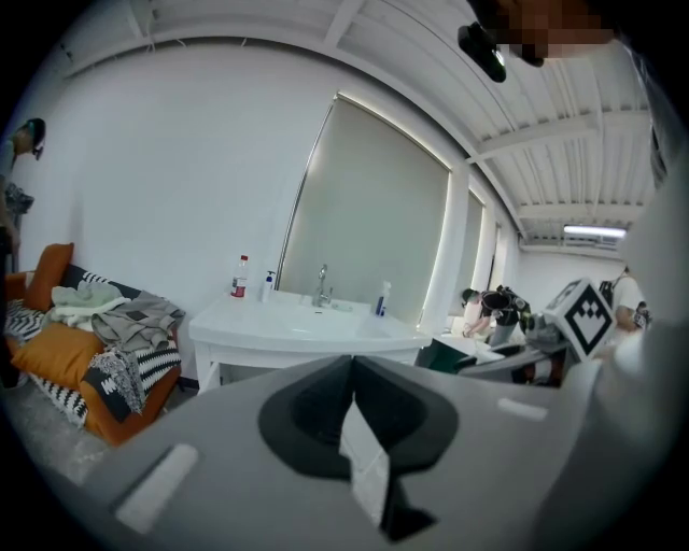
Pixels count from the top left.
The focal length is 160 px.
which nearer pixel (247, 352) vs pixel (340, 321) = Pixel (247, 352).
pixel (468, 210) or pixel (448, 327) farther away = Pixel (448, 327).
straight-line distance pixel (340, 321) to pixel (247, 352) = 1.5 ft.
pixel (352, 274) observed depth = 4.1 ft.
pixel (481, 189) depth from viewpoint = 5.7 ft.
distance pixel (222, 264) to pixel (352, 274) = 2.9 ft.
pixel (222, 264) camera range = 2.5 ft.
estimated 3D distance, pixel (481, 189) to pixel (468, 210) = 1.2 ft.
